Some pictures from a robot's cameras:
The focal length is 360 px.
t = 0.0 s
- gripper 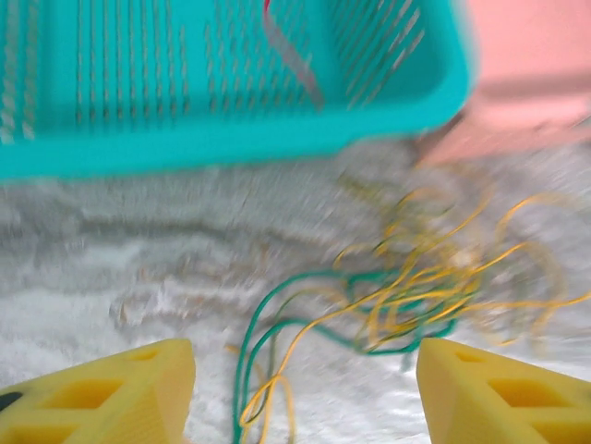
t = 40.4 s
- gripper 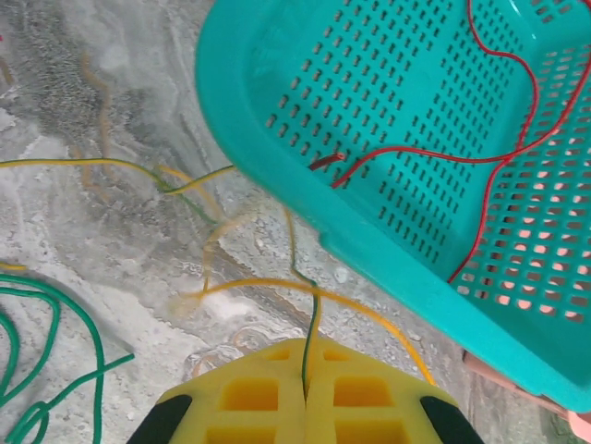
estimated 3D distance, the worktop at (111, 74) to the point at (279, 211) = 112 mm
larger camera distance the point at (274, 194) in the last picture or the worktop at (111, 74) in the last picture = the worktop at (111, 74) in the last picture
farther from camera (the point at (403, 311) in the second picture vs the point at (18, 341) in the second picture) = the point at (403, 311) in the second picture
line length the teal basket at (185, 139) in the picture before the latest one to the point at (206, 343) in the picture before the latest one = 132 mm
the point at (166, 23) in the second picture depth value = 189 mm
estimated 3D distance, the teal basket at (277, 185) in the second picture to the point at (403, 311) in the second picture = 197 mm
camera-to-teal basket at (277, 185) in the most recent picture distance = 104 mm
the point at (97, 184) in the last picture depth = 173 mm
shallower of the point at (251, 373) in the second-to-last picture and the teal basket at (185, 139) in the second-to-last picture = the teal basket at (185, 139) in the second-to-last picture
